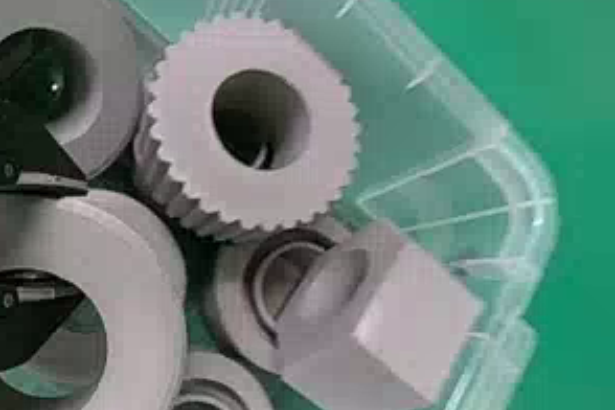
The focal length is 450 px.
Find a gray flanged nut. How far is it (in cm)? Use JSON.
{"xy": [381, 310], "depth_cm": 18.4}
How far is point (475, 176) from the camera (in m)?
0.240
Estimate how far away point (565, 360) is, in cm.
40.5
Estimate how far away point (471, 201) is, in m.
0.255
